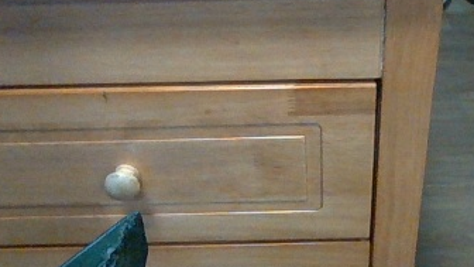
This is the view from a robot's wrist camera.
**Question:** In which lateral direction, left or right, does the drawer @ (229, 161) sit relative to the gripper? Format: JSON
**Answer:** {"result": "left"}

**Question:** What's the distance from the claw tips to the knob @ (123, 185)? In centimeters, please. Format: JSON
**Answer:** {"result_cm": 33.5}

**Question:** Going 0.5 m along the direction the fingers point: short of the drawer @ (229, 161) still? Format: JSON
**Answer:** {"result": false}

